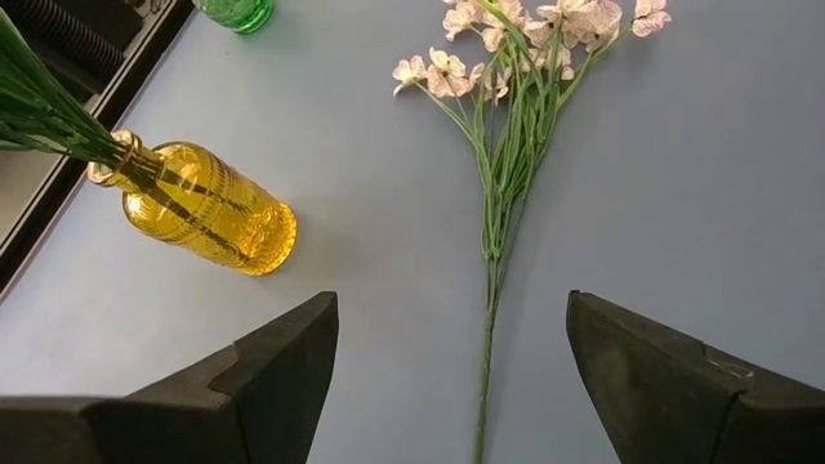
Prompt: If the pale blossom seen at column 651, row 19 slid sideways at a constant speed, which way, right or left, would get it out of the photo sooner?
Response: right

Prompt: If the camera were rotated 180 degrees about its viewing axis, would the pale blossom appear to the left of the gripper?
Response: yes

